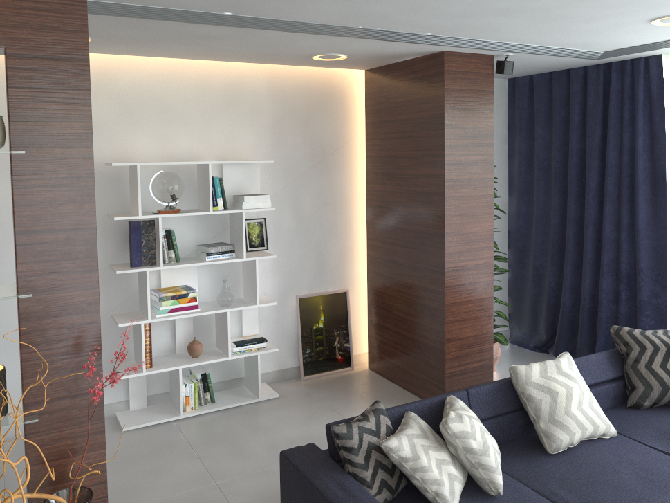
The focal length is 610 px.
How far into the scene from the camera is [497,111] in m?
5.74

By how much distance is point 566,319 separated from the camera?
5453 millimetres

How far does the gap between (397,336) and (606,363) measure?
1.61 metres

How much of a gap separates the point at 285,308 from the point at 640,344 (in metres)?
2.61

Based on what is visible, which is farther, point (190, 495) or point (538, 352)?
point (538, 352)

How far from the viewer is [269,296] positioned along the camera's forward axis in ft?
16.3

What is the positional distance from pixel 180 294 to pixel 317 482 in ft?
6.96

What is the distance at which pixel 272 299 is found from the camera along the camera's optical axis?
197 inches

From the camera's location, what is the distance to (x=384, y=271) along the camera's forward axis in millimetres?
5012

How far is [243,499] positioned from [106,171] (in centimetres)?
234

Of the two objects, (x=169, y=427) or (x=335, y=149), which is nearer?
(x=169, y=427)

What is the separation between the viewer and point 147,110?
432 centimetres

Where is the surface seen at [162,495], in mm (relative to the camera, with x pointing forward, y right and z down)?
(3490, -951, 1331)

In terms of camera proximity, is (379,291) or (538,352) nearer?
(379,291)

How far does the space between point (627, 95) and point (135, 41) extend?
3668 millimetres

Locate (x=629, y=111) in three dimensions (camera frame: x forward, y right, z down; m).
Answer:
(4.71, 2.31, -1.09)

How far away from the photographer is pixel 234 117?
4633mm

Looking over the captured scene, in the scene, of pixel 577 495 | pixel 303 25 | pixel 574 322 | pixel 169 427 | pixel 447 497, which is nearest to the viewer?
pixel 447 497

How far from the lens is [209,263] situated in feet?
14.4

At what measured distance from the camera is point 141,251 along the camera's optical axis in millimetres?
4213

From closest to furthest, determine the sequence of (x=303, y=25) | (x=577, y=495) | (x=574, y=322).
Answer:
1. (x=577, y=495)
2. (x=303, y=25)
3. (x=574, y=322)

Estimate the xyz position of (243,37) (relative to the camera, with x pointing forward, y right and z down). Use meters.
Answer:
(3.51, -0.54, -1.26)

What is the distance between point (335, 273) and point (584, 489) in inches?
109
